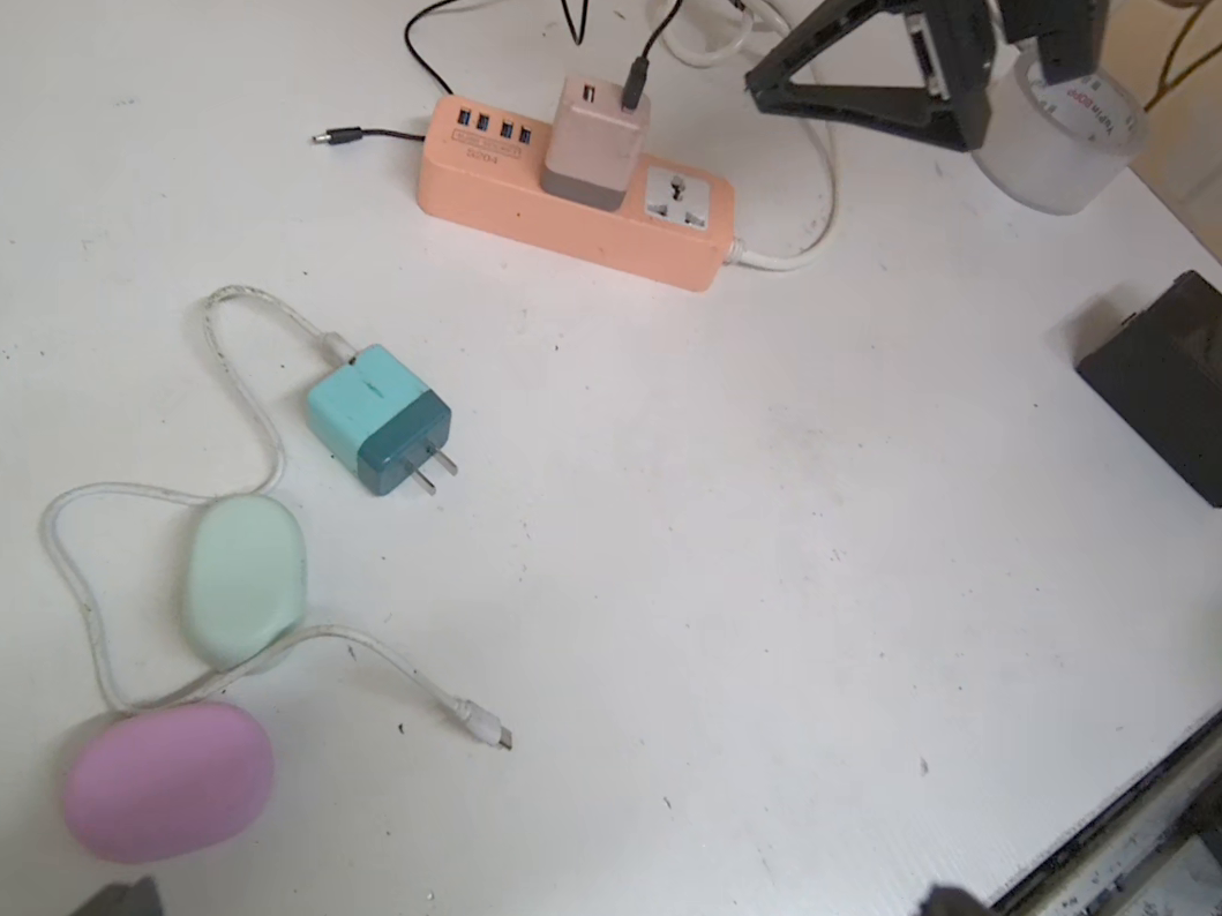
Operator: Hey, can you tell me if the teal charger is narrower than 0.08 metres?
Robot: Yes.
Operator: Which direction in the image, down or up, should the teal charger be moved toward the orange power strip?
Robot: up
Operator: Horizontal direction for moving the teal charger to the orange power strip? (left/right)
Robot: right
